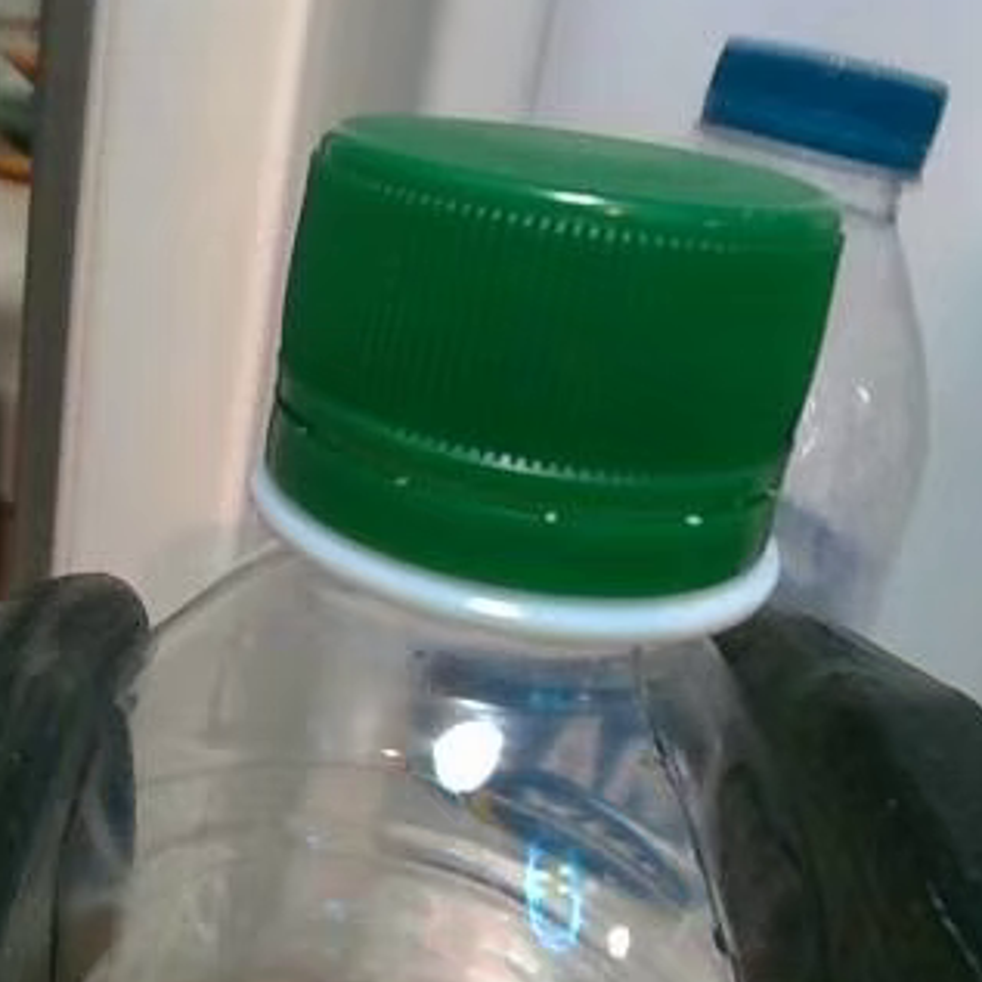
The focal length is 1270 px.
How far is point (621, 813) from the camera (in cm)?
8.3
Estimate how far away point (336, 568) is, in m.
0.076
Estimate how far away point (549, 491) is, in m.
0.067
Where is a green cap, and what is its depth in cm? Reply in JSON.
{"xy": [549, 333], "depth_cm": 6.3}
